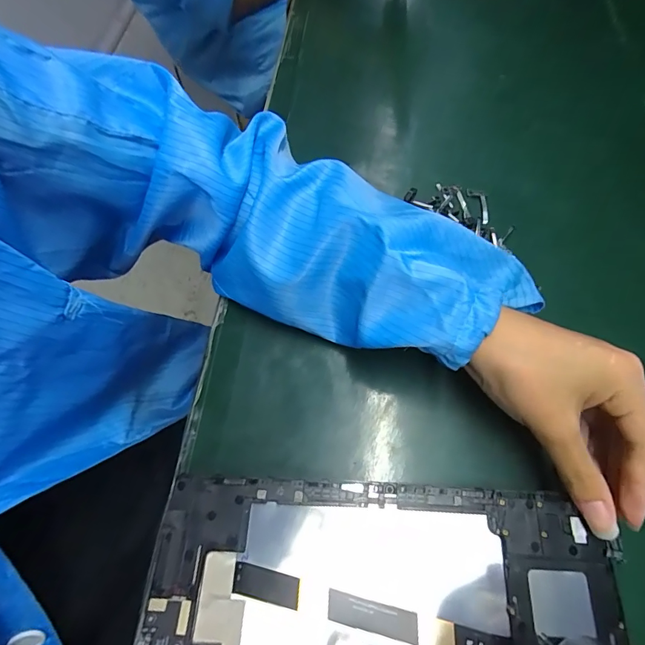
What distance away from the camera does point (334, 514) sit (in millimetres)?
237

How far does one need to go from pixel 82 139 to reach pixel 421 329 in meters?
0.215

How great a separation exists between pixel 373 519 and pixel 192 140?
0.247 metres

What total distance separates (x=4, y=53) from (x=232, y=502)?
0.842ft

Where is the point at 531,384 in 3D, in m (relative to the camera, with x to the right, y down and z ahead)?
(0.112, 0.032, 0.217)

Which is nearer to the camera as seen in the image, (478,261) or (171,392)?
(478,261)

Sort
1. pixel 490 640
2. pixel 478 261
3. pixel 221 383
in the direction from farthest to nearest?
1. pixel 221 383
2. pixel 478 261
3. pixel 490 640

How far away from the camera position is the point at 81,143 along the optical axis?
22.8 cm

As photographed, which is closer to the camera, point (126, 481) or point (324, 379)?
point (324, 379)

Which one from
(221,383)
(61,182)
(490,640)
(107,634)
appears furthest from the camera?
(107,634)

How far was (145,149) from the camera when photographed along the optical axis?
0.253m

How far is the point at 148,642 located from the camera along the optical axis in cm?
21.6

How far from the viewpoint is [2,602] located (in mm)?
269

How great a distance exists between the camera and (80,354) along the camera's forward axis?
0.884 feet

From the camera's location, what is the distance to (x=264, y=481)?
245mm

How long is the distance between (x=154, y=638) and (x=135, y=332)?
0.602 ft

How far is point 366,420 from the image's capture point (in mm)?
283

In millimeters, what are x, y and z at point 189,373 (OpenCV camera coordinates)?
(-134, 50, 436)

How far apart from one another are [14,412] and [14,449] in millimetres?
24

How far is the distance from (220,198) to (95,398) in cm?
16.6

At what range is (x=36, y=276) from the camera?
22.0 cm

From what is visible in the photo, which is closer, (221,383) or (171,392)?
(221,383)

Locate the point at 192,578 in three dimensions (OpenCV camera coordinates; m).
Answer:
(-0.065, 0.130, 0.227)
